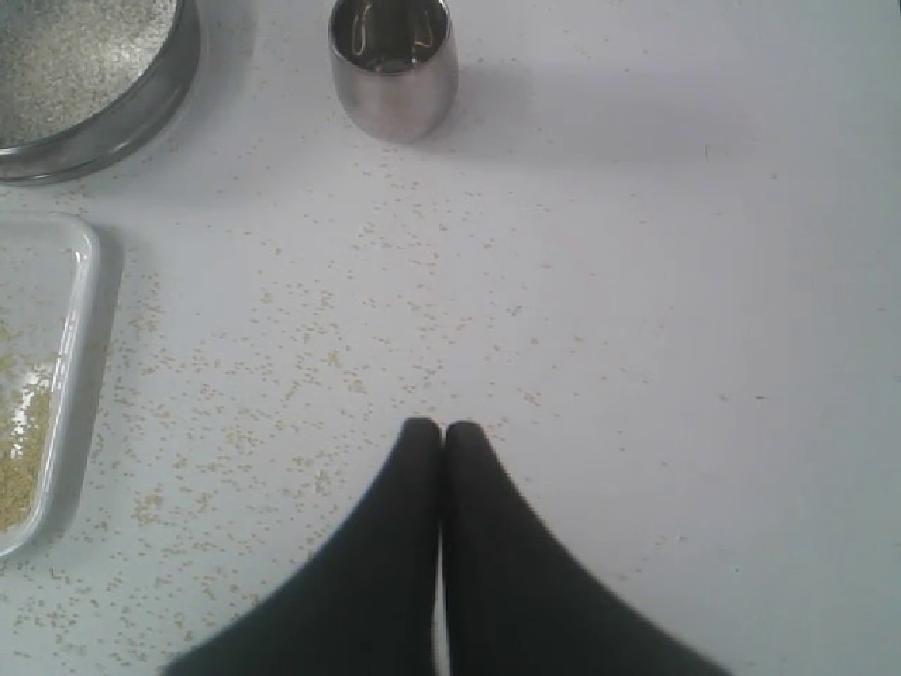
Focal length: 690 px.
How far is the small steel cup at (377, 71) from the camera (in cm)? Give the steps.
True span ~ 7.5 cm
Edges: (332, 71), (458, 71)
Apparent span = 458 - 332 = 126 px
Distance = focal length * true span / apparent span = 690 * 7.5 / 126 = 41.1 cm
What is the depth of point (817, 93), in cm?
46.6
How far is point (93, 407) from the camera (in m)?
0.401
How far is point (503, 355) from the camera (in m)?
0.407
